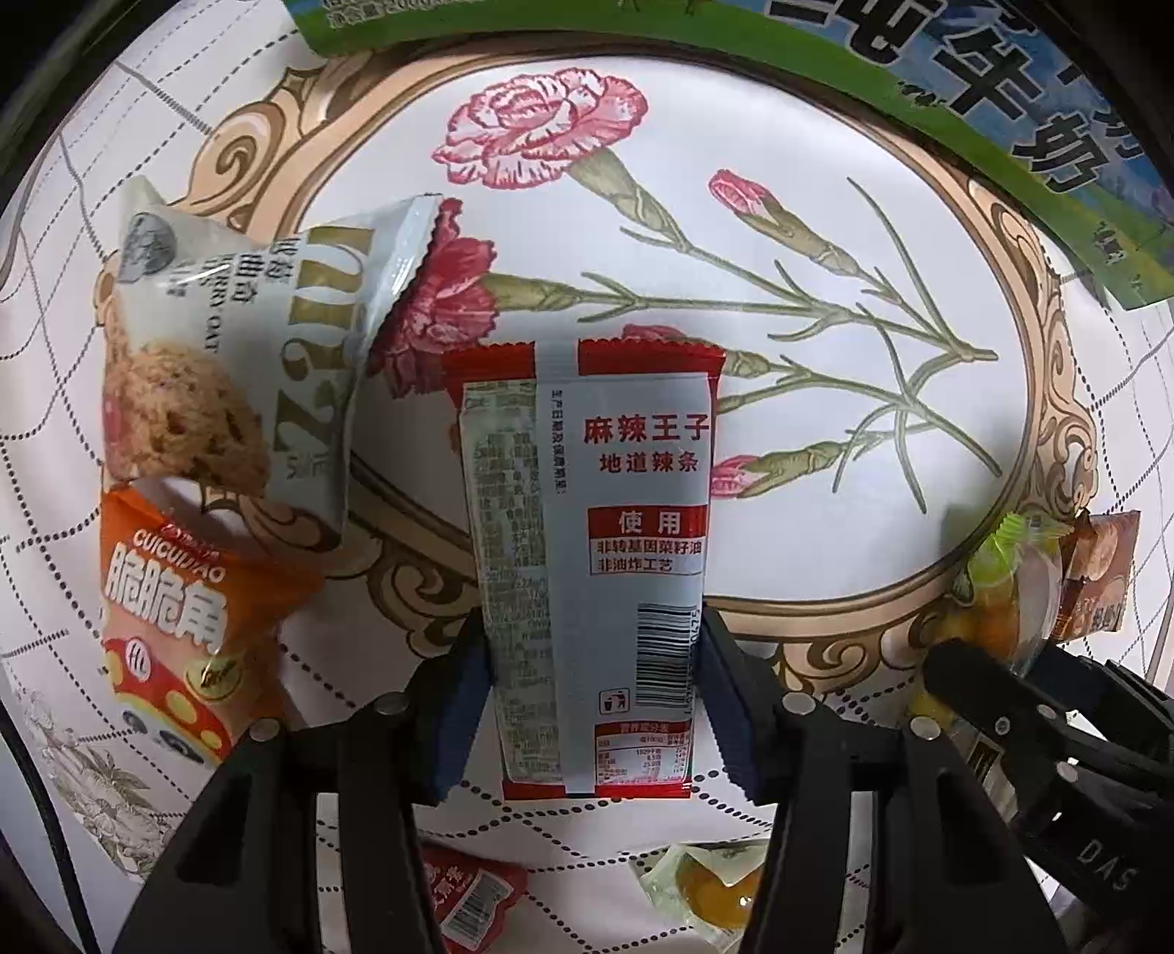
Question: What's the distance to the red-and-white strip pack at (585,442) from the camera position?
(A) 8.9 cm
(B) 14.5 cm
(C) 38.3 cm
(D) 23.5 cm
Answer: A

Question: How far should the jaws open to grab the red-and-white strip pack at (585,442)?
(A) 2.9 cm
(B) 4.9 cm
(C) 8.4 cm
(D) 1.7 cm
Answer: B

